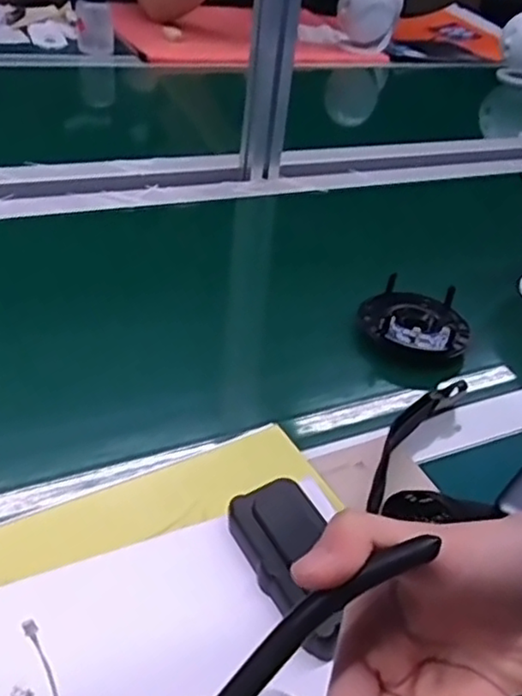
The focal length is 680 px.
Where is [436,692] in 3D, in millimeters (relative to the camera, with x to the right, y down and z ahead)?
(64, 126, 245)

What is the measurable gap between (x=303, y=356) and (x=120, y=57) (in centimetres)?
64.3

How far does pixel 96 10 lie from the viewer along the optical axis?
1166 mm

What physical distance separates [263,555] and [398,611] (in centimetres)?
16.1

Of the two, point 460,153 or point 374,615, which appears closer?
point 374,615

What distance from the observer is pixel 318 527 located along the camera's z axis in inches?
15.79

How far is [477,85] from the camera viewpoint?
1.444 metres

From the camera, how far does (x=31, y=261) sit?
0.963 metres

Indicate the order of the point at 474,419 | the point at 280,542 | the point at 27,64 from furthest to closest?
the point at 27,64 > the point at 474,419 > the point at 280,542

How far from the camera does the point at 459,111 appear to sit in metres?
1.494

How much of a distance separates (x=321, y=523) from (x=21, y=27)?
118.0 centimetres

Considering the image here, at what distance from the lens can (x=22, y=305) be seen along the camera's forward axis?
0.989 meters

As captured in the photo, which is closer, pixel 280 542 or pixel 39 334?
pixel 280 542

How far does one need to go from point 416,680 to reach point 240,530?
176mm

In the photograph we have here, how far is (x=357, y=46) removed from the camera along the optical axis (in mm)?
1433

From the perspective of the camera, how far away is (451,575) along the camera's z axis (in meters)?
0.221

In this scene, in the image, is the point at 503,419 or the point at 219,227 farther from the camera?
the point at 219,227

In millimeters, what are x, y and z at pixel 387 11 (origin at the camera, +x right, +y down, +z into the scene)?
(259, -690, 1391)

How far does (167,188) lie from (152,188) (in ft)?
0.059

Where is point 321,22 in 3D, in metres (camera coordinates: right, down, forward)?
(0.136, -0.725, 1.518)

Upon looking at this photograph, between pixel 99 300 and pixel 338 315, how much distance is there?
13.87 inches

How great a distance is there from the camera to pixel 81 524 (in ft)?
1.355

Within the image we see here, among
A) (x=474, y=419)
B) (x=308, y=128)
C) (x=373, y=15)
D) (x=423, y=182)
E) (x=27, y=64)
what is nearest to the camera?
(x=474, y=419)
